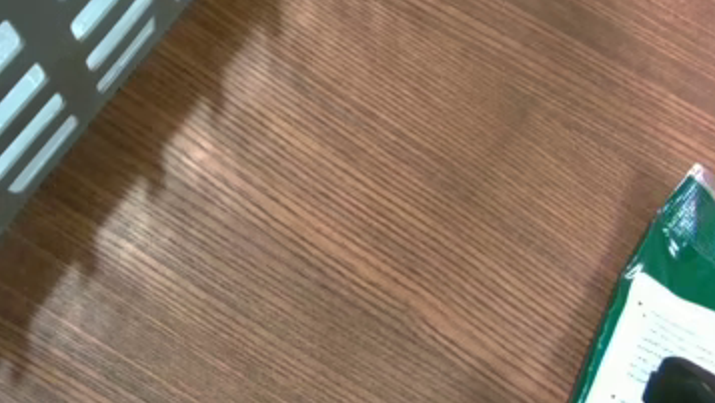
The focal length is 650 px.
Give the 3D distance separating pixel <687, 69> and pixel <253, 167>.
roughly 17.9 cm
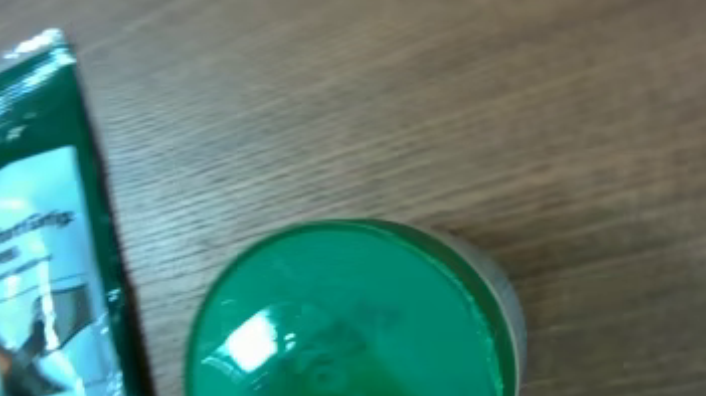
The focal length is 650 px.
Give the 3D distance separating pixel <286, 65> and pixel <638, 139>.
roughly 11.3 cm
